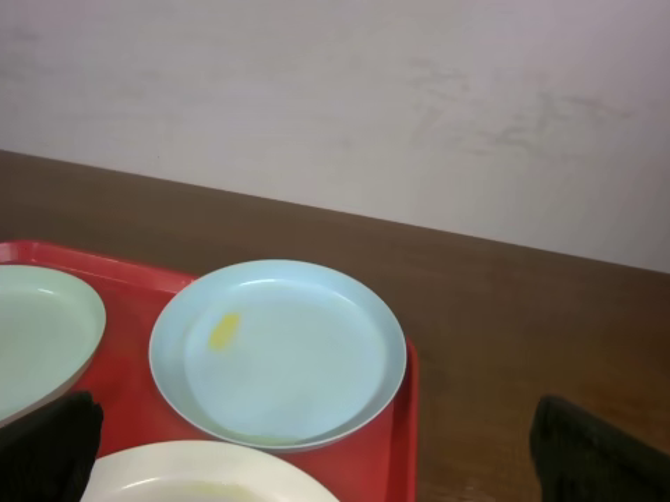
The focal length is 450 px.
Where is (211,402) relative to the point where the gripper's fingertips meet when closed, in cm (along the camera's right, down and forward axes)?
(-7.9, 6.8, 20.8)

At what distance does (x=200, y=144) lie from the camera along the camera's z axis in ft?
2.034

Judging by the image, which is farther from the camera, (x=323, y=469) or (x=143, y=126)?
(x=143, y=126)

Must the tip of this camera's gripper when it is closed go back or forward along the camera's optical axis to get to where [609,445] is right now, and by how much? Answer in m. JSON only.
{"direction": "back", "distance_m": 0.021}

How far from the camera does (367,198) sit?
0.621 meters

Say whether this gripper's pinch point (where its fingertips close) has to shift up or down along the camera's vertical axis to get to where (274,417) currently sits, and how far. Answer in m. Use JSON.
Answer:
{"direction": "down", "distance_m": 0.077}

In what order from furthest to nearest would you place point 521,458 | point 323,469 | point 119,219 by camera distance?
point 119,219, point 521,458, point 323,469

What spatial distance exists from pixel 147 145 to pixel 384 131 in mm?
335

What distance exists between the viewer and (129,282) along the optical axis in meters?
0.412

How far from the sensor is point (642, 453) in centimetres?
6.9

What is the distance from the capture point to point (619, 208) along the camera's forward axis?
0.580 metres

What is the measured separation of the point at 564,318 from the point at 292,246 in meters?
0.297

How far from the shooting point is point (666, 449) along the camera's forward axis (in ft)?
1.095

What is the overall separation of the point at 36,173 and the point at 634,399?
0.738 meters

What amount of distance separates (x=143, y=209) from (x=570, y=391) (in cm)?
49.6

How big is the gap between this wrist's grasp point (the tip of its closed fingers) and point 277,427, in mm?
217

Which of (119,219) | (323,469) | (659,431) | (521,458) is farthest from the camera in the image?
(119,219)

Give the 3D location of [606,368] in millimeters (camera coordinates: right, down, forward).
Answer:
(238, 104, 407)

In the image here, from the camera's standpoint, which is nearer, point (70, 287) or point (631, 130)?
point (70, 287)

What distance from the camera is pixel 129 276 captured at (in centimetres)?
41.3

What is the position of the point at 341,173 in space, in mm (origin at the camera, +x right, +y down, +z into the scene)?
(7, -104, 611)

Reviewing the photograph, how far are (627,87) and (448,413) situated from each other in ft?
1.405

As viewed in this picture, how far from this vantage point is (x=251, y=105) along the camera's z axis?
1.922ft

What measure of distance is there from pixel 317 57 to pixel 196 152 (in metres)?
0.213

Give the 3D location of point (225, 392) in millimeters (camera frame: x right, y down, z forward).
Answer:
(-77, 99, 311)

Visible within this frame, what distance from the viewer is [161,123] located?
614 millimetres
